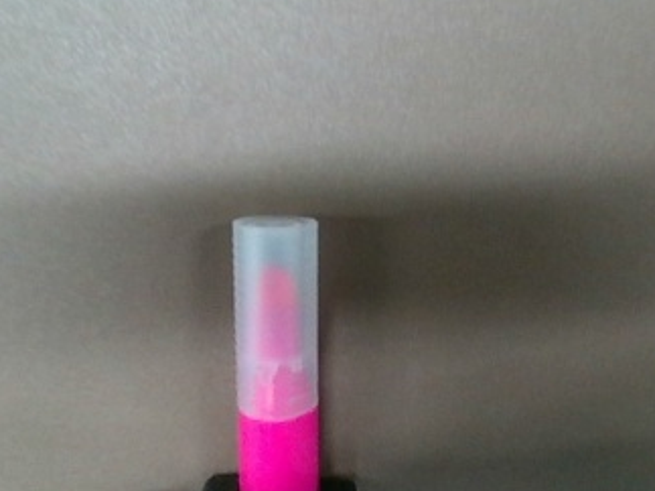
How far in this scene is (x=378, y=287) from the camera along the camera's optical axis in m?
0.148

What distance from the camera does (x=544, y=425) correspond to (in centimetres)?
15.4

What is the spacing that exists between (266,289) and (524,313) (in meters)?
0.050

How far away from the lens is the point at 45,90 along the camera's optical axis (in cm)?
13.9

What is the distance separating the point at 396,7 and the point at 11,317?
0.091 metres

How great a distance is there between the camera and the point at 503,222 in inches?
5.76

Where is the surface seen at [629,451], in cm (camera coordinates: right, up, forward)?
(6.0, -4.1, 15.6)

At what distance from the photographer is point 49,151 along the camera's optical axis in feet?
0.463

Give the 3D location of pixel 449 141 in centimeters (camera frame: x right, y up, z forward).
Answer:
(2.2, 1.9, 14.3)

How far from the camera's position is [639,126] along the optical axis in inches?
5.68

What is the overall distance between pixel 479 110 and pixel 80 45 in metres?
0.072

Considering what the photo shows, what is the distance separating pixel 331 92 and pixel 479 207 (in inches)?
1.36

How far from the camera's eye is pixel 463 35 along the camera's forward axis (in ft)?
0.460

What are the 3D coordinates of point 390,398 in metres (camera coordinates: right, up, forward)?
(0.012, -0.029, 0.152)

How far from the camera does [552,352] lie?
0.497 feet

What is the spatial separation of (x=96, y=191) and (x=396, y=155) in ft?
0.181

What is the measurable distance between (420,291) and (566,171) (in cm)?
3.5

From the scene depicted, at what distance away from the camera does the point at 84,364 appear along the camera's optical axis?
149mm
